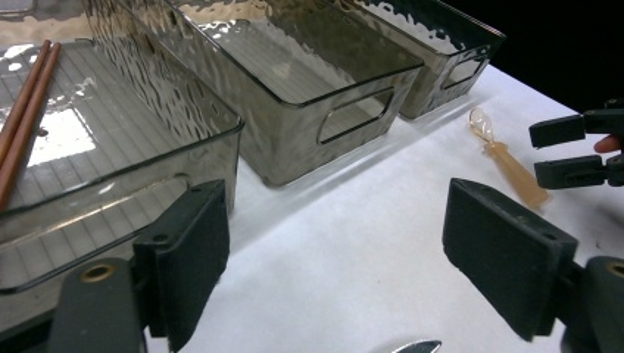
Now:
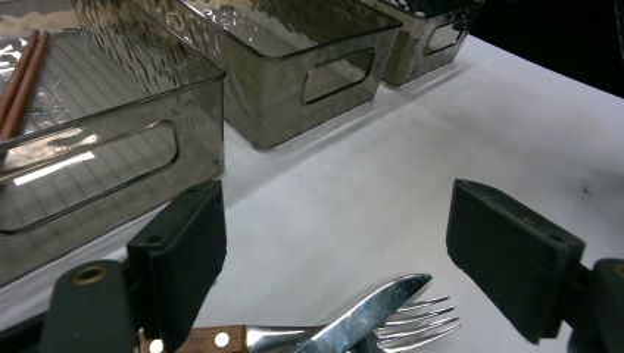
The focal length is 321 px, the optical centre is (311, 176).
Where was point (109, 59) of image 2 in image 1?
[120, 75]
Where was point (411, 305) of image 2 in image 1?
out of view
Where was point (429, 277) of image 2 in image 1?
[437, 342]
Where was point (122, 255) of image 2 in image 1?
hidden
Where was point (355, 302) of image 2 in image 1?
out of view
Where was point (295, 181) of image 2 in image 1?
[305, 224]
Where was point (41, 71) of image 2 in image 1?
[51, 87]
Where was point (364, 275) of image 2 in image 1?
[372, 336]
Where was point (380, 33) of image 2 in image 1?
[401, 73]
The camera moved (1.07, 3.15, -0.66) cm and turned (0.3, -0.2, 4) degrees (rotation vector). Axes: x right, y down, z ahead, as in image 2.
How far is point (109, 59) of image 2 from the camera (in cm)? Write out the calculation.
Match in image 1: (120, 75)
Lens distortion: small
Corrected for the turn = (120, 75) rotated by (-0.3, 0.2, -4) degrees = (115, 91)
Shift in y = 91 − 59 = 32 px
Pixels from centre = 91 − 176 = -85 px
Depth = (focal length × move down − pixels from centre × move ahead) ÷ shift = (321 × 3.15 − (-85) × (-0.66)) ÷ 32 = (1011.15 − 56.1) ÷ 32 = 955.05 ÷ 32 = 29.8 cm
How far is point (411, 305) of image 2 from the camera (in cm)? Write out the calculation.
Match in image 1: out of view, so can't triangulate
Depth ≈ 17.9 cm
